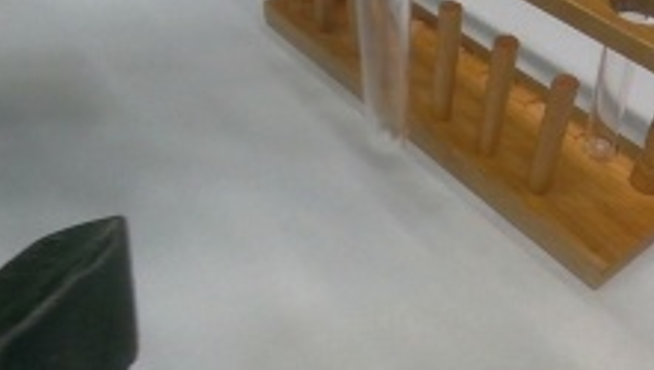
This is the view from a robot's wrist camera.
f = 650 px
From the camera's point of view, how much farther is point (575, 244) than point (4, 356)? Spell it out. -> Nineteen centimetres
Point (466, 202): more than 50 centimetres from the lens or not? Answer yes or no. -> No
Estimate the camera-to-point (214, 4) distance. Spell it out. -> Forty centimetres
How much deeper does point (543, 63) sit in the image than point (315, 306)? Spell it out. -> Ten centimetres
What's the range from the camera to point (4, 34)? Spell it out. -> Thirty-nine centimetres
